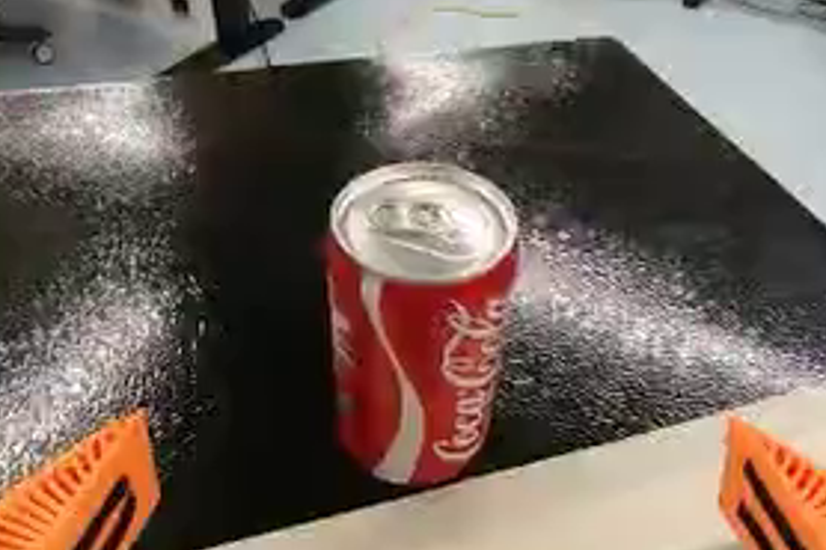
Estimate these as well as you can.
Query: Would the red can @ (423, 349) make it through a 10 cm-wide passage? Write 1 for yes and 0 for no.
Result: 1
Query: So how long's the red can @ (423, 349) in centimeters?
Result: 11.5
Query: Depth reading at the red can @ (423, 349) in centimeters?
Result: 20.8
